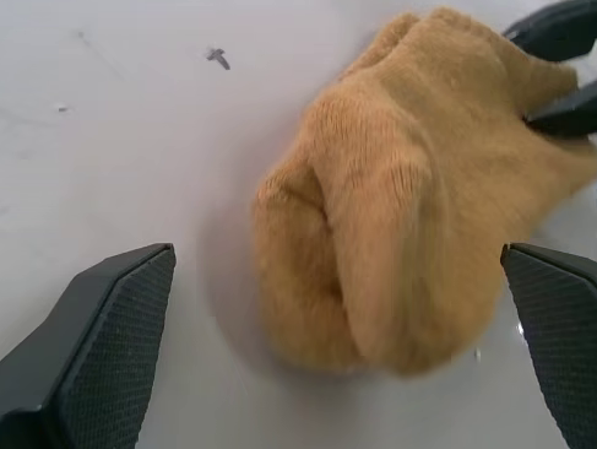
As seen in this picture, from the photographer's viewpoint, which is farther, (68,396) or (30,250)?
(30,250)

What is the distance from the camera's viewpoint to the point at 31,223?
97 mm

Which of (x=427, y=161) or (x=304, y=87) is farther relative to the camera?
(x=304, y=87)

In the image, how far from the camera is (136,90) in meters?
0.125

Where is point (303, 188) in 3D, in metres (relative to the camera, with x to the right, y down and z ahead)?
(0.001, -0.008, 0.113)

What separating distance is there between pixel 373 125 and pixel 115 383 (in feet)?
0.246

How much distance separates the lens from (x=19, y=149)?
0.103 m

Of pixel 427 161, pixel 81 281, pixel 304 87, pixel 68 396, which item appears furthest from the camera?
pixel 304 87

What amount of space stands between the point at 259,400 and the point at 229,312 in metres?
0.020

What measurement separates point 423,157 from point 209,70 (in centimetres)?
7.2

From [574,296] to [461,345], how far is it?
30mm

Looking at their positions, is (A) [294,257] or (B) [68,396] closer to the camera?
(B) [68,396]

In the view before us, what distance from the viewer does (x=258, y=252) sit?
0.111 m

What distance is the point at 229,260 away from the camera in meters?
0.113

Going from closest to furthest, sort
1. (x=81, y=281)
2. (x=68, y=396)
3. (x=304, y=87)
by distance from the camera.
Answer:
1. (x=68, y=396)
2. (x=81, y=281)
3. (x=304, y=87)

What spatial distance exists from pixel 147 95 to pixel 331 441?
0.314ft

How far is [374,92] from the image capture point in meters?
0.132

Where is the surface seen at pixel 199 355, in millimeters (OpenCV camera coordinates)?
(-20, 27, 99)

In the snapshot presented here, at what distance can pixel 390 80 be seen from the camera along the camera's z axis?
0.155 metres

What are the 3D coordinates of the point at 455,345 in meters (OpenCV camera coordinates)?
(0.033, 0.025, 0.101)

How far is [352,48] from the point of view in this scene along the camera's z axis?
0.185m

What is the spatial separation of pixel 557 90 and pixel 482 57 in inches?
1.71

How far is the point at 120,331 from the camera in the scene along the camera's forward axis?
0.241 feet
